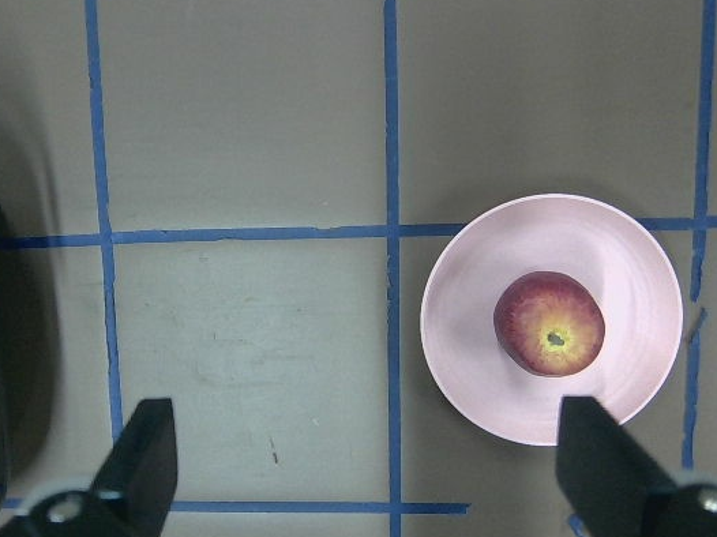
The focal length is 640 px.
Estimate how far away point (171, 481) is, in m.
0.141
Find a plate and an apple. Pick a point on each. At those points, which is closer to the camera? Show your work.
Plate: at (578, 236), depth: about 49.4 cm
Apple: at (548, 320), depth: about 44.2 cm
Depths: 44.2 < 49.4
Closer to the camera: apple
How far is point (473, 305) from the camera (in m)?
0.510
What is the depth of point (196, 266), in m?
0.526
